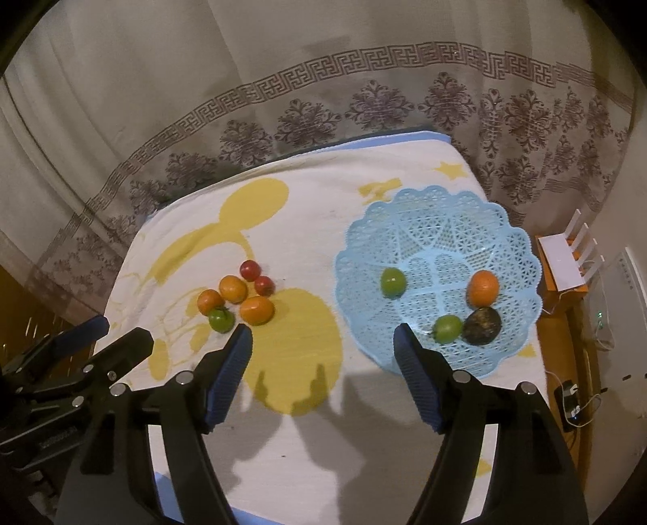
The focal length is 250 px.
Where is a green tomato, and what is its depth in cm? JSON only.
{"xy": [394, 281], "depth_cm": 24.9}
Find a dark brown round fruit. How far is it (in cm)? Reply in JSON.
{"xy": [481, 327], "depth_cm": 18.8}
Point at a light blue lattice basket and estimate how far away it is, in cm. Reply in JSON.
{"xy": [432, 234], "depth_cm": 28.0}
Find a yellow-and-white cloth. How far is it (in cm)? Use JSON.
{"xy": [324, 438], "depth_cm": 21.1}
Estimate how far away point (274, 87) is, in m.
0.379
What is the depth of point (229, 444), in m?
0.230
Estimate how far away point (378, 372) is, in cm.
23.0
